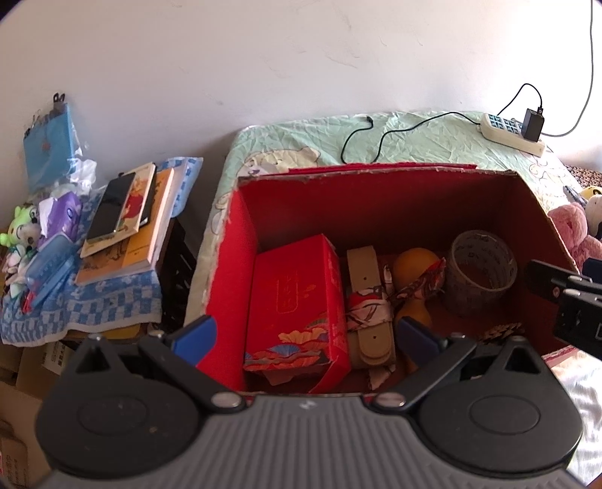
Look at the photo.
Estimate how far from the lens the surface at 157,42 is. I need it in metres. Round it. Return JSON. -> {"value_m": 0.40}
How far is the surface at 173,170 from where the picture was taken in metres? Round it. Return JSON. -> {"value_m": 0.52}
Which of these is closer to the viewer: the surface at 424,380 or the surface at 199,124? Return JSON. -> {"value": "surface at 424,380"}
